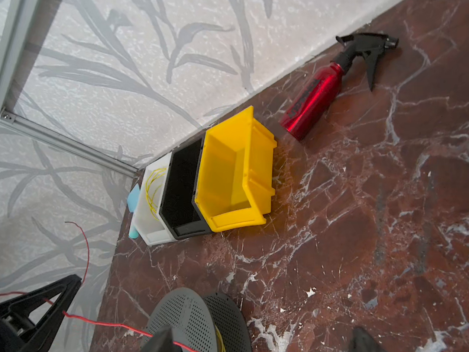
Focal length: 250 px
[request] When the gripper slides sideways to push the grey perforated spool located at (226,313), which side of the gripper leads, right or left, from the camera's view?
[reply] left
[request] Seen from the wrist camera, should the robot steer its gripper right or left to approach the grey perforated spool?
[reply] left
